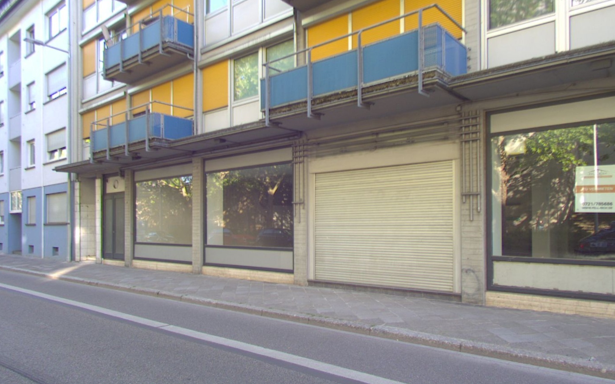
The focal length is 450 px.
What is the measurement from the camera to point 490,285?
7894mm

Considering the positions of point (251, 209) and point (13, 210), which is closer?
point (251, 209)

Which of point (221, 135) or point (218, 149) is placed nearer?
point (221, 135)

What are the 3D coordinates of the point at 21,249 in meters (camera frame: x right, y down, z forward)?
(-14.74, 2.87, 22.15)

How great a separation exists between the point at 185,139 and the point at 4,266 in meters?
11.8

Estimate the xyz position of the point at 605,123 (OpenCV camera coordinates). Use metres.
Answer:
(4.59, -1.02, 7.21)

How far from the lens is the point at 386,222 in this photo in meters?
9.22

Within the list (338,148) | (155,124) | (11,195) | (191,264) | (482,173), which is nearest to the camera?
(482,173)

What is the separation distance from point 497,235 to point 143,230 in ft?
39.6

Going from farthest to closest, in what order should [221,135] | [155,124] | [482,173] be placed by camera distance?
[155,124]
[221,135]
[482,173]

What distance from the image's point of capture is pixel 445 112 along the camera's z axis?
27.9ft

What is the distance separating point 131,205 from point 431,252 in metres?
11.1

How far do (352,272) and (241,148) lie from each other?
4450 millimetres

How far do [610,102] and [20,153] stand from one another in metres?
27.2

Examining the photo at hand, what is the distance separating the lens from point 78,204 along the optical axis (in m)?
18.0

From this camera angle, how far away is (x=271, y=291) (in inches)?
383

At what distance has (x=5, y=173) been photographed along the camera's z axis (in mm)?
24133

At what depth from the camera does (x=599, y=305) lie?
22.5 ft

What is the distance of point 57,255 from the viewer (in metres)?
19.6

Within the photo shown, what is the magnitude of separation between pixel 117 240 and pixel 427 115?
12277 millimetres

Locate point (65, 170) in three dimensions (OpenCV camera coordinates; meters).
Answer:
(-9.36, -0.80, 16.87)

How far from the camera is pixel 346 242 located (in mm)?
9821

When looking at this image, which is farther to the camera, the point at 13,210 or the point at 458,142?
the point at 13,210
